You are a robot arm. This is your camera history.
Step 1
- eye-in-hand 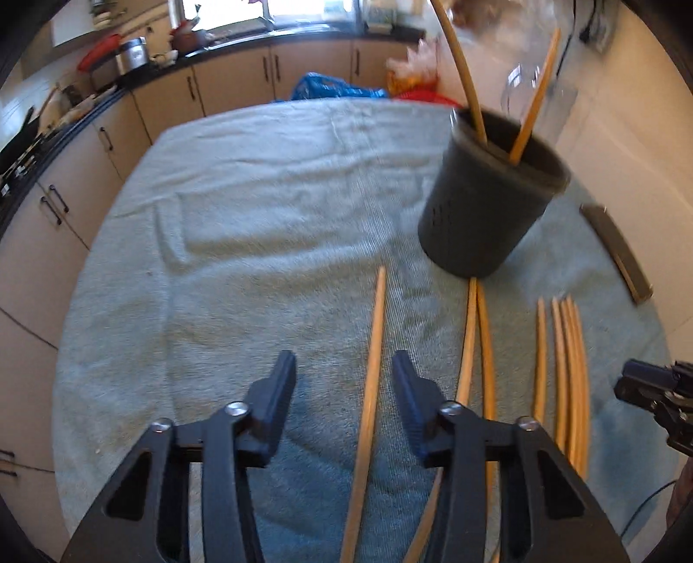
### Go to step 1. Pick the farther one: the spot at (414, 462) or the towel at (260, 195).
The towel at (260, 195)

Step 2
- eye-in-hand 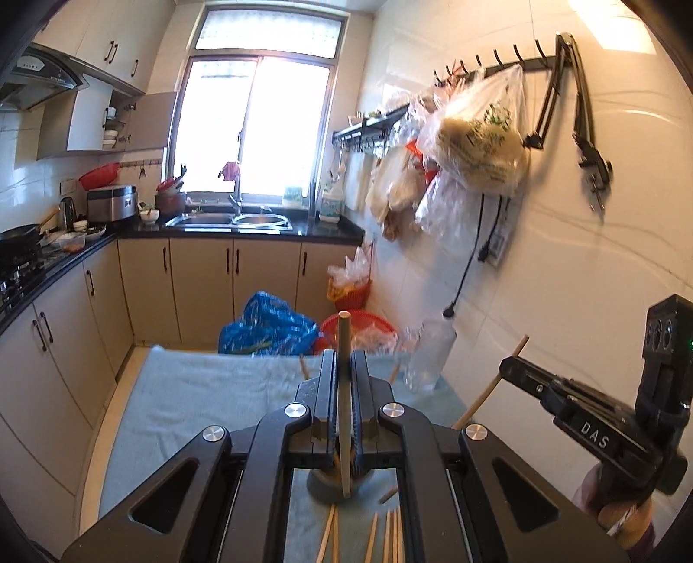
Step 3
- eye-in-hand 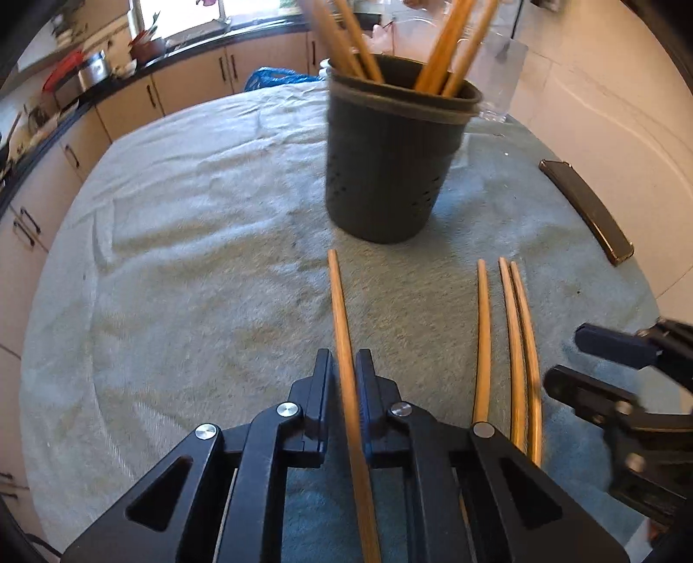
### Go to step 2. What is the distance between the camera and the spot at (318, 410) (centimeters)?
8.1cm

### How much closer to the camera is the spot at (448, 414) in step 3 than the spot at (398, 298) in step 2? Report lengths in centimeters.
98.0cm

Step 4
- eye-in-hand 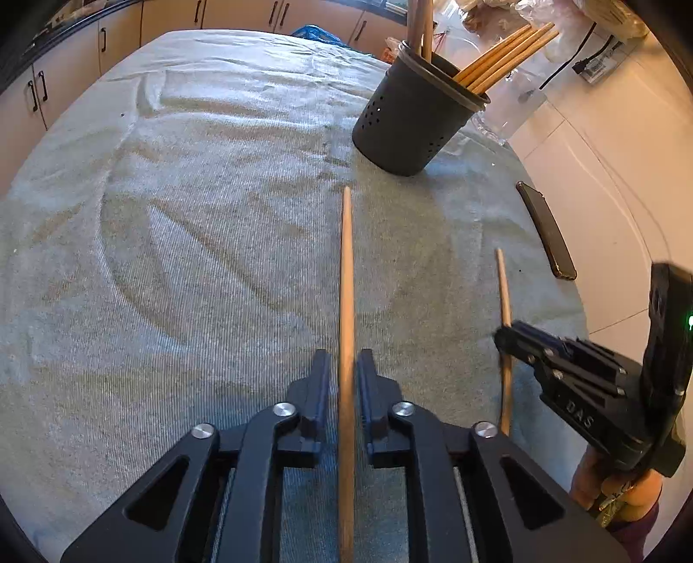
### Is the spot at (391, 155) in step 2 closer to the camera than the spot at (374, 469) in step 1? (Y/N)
N

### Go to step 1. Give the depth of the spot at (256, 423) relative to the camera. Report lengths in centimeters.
7.3cm

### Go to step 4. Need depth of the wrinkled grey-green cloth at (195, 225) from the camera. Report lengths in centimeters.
13.1cm

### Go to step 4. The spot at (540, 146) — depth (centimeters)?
45.1cm

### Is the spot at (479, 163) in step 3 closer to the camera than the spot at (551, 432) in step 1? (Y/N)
N

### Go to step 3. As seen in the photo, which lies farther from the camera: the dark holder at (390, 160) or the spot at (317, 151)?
The spot at (317, 151)

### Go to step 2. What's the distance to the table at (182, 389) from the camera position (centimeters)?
42.7cm

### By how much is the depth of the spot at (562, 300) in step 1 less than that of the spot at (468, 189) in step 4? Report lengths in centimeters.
7.5cm

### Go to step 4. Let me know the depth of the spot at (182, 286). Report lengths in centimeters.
11.7cm

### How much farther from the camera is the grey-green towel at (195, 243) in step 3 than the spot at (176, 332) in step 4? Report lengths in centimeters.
5.6cm

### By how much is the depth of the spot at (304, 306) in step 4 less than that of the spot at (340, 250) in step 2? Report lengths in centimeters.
134.5cm

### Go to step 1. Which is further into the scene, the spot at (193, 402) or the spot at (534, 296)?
The spot at (534, 296)

